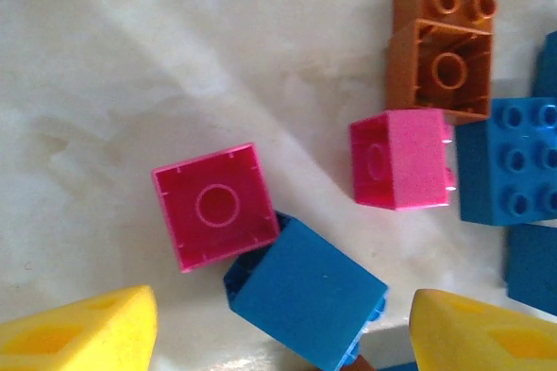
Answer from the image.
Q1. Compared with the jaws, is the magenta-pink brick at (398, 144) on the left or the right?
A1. right

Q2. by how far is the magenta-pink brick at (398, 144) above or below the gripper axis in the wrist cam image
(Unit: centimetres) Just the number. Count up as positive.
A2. +2.8

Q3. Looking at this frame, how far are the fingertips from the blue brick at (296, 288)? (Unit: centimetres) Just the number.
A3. 1.4

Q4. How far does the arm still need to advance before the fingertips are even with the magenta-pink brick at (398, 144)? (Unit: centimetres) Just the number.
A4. 3.9

